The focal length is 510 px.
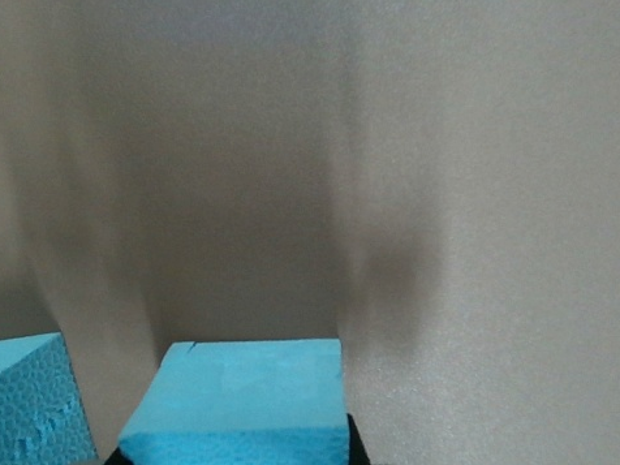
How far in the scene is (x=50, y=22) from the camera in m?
0.165

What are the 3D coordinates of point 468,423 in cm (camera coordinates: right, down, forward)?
(5.6, 6.7, 17.6)

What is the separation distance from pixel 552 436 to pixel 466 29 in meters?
0.138

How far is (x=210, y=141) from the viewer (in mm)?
167

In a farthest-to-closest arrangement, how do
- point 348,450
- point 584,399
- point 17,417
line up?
point 584,399, point 17,417, point 348,450

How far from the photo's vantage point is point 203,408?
12.9 centimetres

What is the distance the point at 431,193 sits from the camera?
16.6cm

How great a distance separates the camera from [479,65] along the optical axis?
6.28 inches

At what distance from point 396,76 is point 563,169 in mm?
59

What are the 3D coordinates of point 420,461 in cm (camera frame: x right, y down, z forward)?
(4.0, 8.3, 17.9)

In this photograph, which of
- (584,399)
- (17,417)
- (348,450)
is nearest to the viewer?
(348,450)

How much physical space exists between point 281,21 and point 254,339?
0.345ft

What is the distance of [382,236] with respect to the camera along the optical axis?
0.169 metres

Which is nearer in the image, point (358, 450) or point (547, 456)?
point (358, 450)

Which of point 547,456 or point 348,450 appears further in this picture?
point 547,456

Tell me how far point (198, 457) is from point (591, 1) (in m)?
0.167

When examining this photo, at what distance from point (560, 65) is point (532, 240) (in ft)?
0.174

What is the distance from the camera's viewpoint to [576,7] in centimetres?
15.6

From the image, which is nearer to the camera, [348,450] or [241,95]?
[348,450]

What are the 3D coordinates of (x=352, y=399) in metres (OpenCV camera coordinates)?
(0.015, 0.059, 0.178)

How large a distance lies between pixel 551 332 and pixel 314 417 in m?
0.093

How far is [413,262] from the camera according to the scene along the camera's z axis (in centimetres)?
16.9

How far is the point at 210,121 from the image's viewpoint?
0.167 meters
